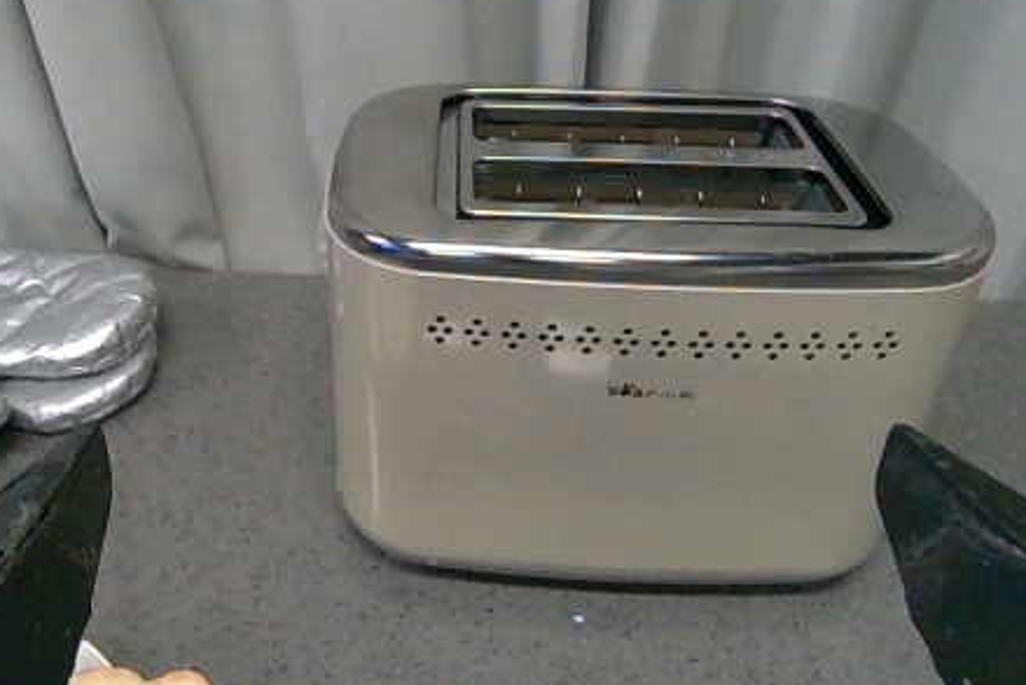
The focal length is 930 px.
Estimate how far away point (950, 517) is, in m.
0.09
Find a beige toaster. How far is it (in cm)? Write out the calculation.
Location: (641, 323)
Opposite edges: (333, 326), (955, 347)
Size in pixels = sqrt((955 - 333)**2 + (347 - 326)**2) = 622 px
Real size ~ 23.3 cm
Depth = focal length * real size / size in pixels = 930 * 23.3 / 622 = 34.8 cm
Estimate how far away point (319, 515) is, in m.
0.46
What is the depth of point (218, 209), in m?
0.63
